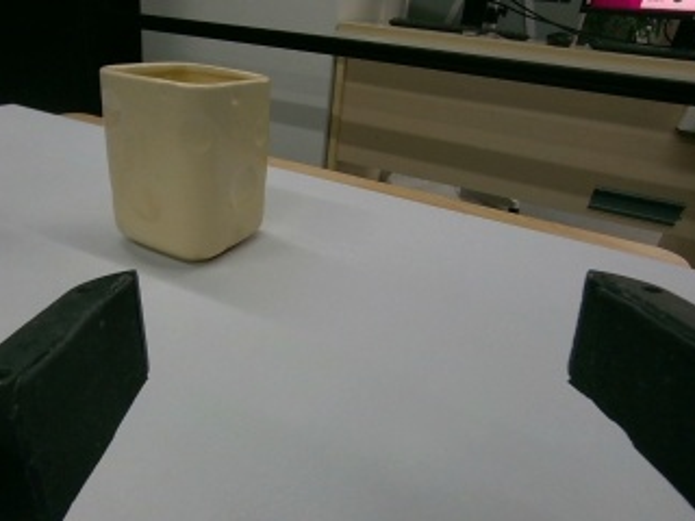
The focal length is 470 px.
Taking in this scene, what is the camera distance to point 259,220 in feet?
1.072

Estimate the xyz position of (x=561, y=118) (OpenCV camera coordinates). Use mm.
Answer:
(568, -379, 1293)

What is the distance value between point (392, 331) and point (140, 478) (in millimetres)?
143

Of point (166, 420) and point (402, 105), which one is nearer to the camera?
point (166, 420)

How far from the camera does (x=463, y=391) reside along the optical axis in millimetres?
221

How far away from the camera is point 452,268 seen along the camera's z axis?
13.13 inches

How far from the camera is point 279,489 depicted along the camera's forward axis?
162 mm

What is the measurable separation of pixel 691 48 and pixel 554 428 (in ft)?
5.578

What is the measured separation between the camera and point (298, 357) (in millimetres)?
227

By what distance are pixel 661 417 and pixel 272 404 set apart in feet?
0.491

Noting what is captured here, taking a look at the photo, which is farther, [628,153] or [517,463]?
[628,153]

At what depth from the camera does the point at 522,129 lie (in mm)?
1343

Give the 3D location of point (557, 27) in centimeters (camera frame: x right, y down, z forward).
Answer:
(70.1, -78.5, 162.4)

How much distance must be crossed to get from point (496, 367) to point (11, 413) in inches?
8.69

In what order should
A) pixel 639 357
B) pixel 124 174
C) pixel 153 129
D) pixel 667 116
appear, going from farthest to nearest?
pixel 667 116 → pixel 124 174 → pixel 153 129 → pixel 639 357

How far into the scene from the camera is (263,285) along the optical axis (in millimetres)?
281

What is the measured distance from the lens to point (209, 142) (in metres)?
0.255
